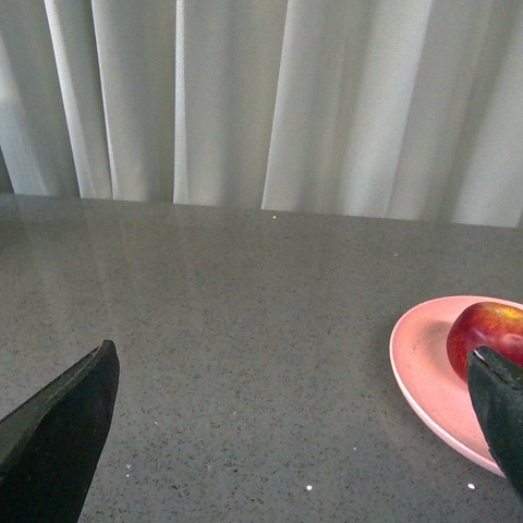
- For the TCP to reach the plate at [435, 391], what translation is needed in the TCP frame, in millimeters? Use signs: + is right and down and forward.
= 163, 229, 211
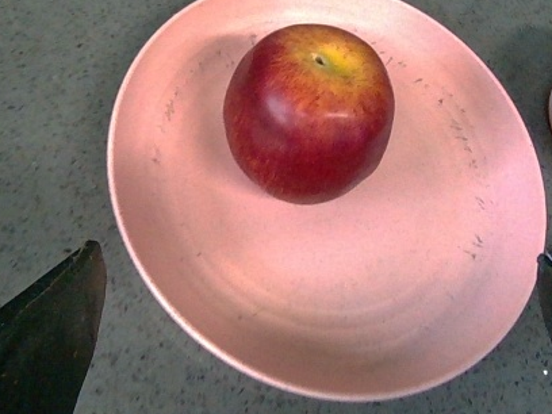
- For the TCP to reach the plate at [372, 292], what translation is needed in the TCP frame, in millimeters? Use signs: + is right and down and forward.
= 42, 121, 115
